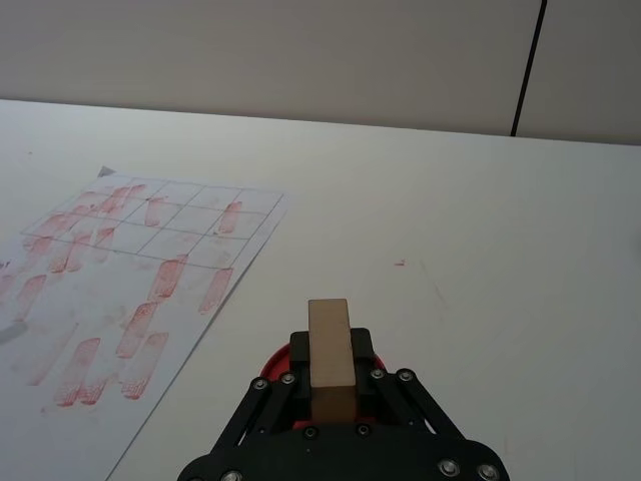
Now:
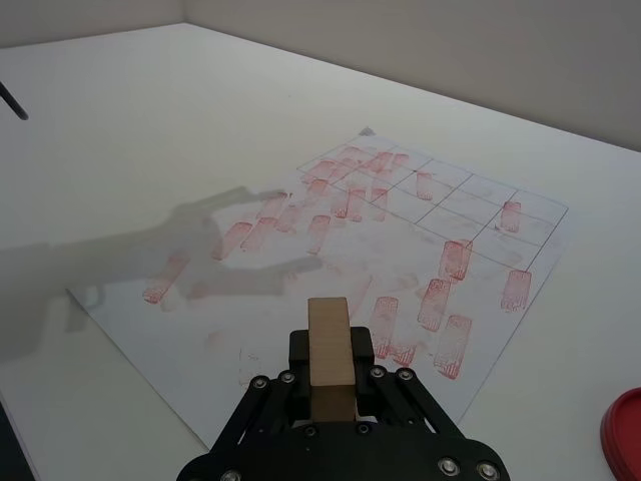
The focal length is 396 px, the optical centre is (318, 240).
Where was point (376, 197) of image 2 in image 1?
[101, 239]
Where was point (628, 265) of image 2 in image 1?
[321, 232]
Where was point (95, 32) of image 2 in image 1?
out of view
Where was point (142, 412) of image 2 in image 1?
out of view
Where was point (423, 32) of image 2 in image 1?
[151, 59]
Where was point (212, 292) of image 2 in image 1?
out of view
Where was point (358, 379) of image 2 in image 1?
on the gripper
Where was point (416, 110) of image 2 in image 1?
[162, 135]
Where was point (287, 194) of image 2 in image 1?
[4, 265]
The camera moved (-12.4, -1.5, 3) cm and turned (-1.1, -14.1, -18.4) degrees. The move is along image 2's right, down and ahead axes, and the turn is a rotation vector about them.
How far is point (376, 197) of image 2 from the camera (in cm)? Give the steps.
In image 1: (101, 239)
Lens distortion: small
Corrected for the turn = (101, 239) rotated by (1.1, 14.1, 18.4) degrees = (224, 184)
Disparity in x = 224 - 376 = -152 px
Pixels from centre = 224 - 318 = -94 px
Depth = (focal length * move right - pixels from centre * move ahead) / disparity = (396 * (-12.4) - (-94) * 3) / (-152) = (-4910.4 - (-282)) / (-152) = -4628.4 / (-152) = 30.4 cm
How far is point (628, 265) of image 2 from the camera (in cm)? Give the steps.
In image 1: (321, 232)
Lens distortion: small
Corrected for the turn = (321, 232) rotated by (1.1, 14.1, 18.4) degrees = (423, 241)
Disparity in x = 423 - 628 = -205 px
Pixels from centre = 423 - 318 = 105 px
Depth = (focal length * move right - pixels from centre * move ahead) / disparity = (396 * (-12.4) - 105 * 3) / (-205) = (-4910.4 - 315) / (-205) = -5225.4 / (-205) = 25.5 cm
